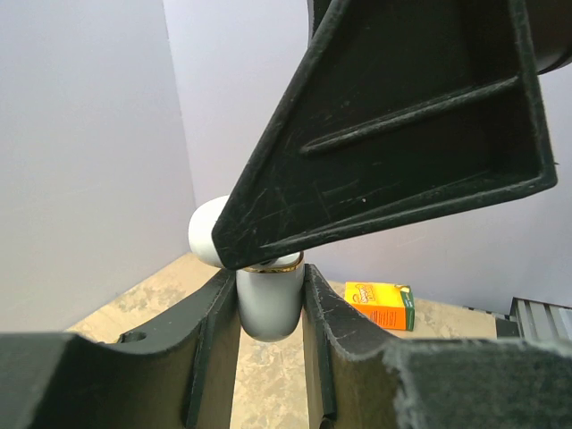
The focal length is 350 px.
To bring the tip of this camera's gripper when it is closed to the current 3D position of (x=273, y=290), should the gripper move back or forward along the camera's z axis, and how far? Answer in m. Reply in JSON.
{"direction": "back", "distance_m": 0.040}

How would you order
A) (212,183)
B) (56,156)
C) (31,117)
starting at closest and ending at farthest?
(31,117) → (56,156) → (212,183)

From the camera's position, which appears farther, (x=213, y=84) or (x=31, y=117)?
(x=213, y=84)

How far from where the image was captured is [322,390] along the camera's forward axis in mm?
59

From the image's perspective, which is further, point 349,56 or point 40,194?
point 40,194

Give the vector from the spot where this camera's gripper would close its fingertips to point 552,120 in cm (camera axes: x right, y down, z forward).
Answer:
(40.0, -17.0, 36.8)

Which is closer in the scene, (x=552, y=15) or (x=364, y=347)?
(x=364, y=347)

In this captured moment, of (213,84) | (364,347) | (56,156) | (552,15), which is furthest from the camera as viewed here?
(213,84)

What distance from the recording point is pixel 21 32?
0.523m

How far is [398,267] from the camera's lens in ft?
2.354

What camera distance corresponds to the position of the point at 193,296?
103 millimetres

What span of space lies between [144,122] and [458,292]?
28.89 inches

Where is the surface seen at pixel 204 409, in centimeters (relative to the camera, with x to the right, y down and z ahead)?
(-1.9, 4.2, 7.5)

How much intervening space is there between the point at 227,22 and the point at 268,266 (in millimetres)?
723

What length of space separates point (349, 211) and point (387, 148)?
18mm

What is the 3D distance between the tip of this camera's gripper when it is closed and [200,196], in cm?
78.7

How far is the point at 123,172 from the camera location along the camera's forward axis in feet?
2.324

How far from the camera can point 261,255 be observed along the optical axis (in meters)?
0.091

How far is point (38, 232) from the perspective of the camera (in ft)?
1.897

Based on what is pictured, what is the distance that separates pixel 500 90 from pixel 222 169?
796 millimetres

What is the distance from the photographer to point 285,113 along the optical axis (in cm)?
8.2

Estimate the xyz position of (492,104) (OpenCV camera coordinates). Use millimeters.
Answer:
(45, -25, 77)

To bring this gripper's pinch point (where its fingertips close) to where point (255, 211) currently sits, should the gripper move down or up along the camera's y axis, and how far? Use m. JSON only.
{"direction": "up", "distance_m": 0.026}

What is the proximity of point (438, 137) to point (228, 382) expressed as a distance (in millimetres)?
90

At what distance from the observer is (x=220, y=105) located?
77.3cm

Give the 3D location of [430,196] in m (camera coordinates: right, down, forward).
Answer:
(0.034, -0.005, 0.084)

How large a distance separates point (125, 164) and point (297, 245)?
0.719m
